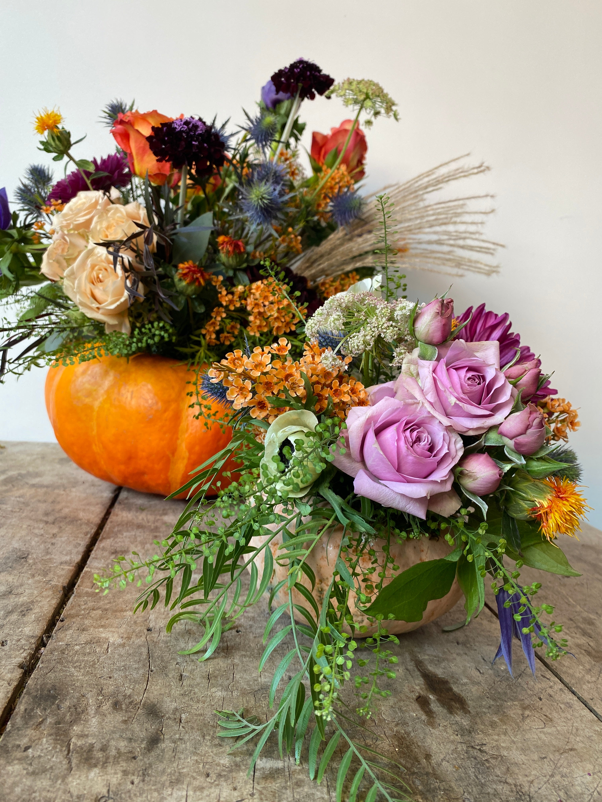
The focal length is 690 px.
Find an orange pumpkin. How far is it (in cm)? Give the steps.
Location: (132, 421)
Edges: (46, 387), (230, 466)
Span in the image = √((230 − 46)² + (466 − 387)²) = 200 px
Actual span ≈ 19.3 cm
Depth = focal length × actual span / span in the image = 690 × 19.3 / 200 = 66.6 cm
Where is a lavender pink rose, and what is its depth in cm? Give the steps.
Location: (401, 456)
Edges: (350, 410), (457, 508)
Span in the image = √((457 − 350)² + (508 − 410)²) = 145 px
Actual span ≈ 8.3 cm
Depth = focal length × actual span / span in the image = 690 × 8.3 / 145 = 39.5 cm
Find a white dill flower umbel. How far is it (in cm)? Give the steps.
Location: (363, 321)
Edges: (307, 321), (408, 321)
Span in the image = 408 − 307 = 101 px
Actual span ≈ 6.7 cm
Depth = focal length × actual span / span in the image = 690 × 6.7 / 101 = 45.8 cm
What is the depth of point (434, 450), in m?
0.397
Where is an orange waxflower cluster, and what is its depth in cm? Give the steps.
Location: (288, 379)
Edges: (208, 372), (364, 388)
Span in the image = √((364 − 208)² + (388 − 372)²) = 157 px
Actual span ≈ 9.6 cm
Depth = focal length × actual span / span in the image = 690 × 9.6 / 157 = 42.2 cm
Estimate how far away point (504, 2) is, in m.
0.882
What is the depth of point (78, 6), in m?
0.870
